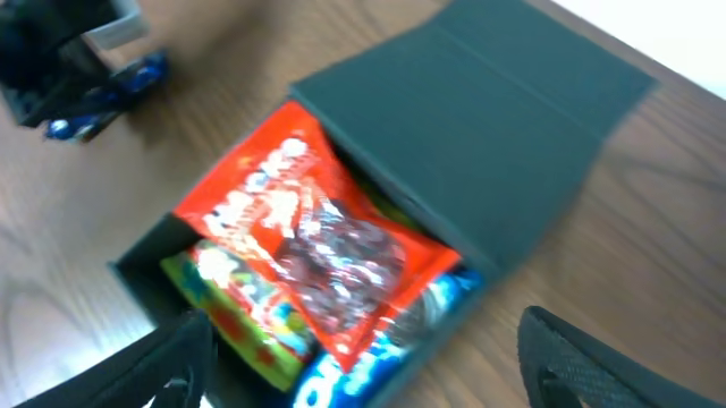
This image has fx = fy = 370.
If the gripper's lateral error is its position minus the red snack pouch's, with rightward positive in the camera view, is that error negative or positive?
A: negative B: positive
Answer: B
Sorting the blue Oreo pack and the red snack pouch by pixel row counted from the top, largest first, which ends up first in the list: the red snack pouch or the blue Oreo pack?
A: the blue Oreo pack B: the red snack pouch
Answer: A
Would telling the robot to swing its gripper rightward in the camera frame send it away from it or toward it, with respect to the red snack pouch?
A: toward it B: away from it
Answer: B
